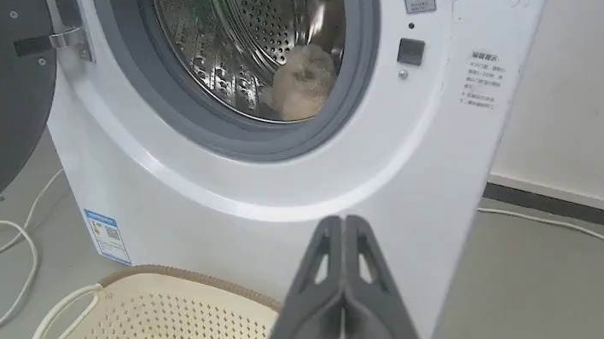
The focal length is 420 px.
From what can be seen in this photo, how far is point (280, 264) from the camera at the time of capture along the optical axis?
1.954 feet

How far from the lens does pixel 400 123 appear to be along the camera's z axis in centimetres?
43.0

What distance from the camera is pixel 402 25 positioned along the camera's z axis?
1.262ft

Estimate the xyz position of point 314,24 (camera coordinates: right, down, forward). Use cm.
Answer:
(2.4, -27.9, 82.7)

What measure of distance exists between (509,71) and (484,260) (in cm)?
60.0

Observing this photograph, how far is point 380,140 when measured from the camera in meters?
0.450

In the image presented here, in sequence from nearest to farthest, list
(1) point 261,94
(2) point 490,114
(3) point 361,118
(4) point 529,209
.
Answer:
(2) point 490,114 < (3) point 361,118 < (1) point 261,94 < (4) point 529,209

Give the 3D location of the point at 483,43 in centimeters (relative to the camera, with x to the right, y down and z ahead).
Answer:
(15.0, -10.5, 34.3)

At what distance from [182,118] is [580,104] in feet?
2.532

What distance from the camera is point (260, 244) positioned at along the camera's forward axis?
0.591 meters

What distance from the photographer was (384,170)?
1.509 feet

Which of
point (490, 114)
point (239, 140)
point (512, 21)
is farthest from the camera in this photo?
point (239, 140)

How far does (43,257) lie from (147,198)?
0.368m

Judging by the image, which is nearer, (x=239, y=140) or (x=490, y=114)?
(x=490, y=114)

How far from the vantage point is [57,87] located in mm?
606

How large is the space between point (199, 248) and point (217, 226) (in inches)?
2.85

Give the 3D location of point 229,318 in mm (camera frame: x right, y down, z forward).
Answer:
(-106, 220, 603)

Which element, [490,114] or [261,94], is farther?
[261,94]

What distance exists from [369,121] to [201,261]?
0.380 meters

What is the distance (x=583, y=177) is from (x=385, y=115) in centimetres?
70.7

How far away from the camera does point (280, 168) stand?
1.739 ft

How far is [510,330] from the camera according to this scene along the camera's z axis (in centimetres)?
69.1
